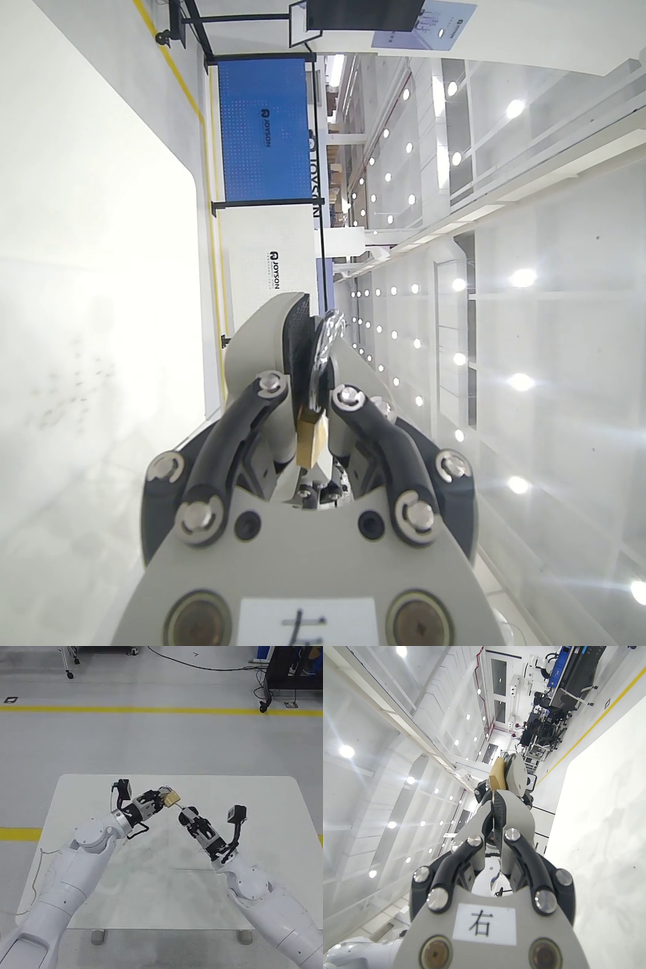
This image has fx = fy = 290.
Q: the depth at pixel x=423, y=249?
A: Roughly 27.6 feet.
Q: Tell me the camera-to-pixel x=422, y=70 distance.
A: 22.4 feet from the camera.
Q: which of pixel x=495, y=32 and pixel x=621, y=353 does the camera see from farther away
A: That would be pixel x=621, y=353.
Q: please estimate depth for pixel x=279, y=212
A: It's about 10.4 feet away.
